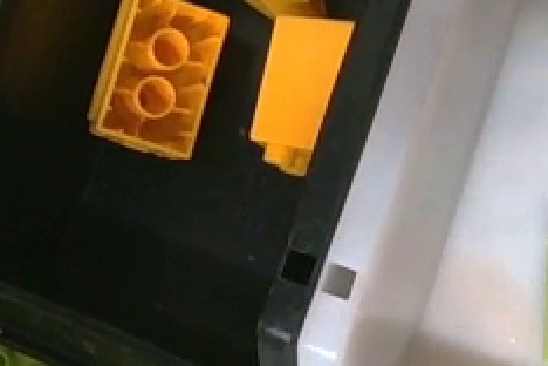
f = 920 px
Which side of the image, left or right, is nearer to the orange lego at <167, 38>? left
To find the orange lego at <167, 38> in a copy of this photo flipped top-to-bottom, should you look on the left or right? left
